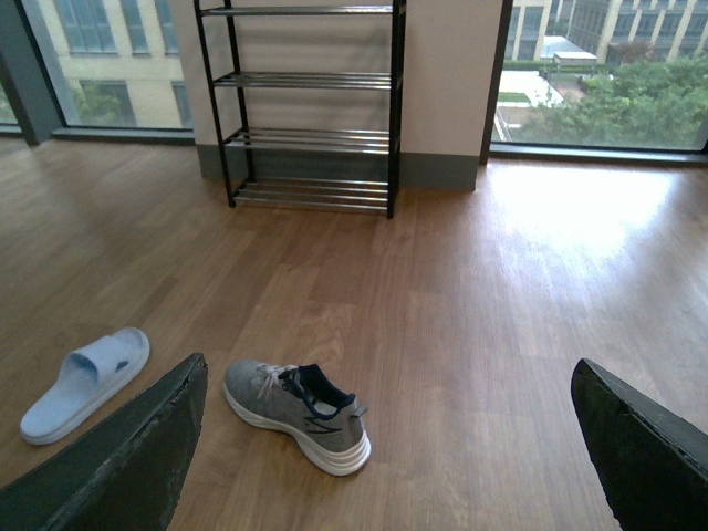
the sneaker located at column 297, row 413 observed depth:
60.5 centimeters
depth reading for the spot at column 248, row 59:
129.9 centimeters
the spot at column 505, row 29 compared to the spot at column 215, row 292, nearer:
the spot at column 215, row 292
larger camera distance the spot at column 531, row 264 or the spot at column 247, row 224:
the spot at column 247, row 224
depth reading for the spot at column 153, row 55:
172.7 centimeters
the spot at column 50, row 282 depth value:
102.2 centimeters
